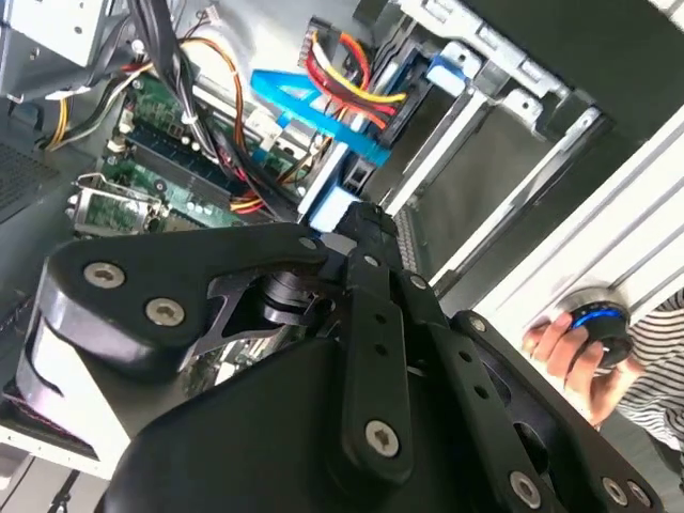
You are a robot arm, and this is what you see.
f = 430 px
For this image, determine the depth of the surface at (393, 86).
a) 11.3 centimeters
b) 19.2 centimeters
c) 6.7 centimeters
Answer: b
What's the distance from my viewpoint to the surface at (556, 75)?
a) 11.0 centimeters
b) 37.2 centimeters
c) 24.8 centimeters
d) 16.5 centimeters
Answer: d
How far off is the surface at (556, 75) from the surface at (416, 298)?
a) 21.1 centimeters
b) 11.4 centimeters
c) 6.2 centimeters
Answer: b
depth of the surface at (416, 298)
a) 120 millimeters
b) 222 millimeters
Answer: a
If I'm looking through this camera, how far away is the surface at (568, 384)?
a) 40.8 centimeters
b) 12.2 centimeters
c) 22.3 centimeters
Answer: a
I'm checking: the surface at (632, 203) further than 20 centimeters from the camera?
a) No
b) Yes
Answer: b
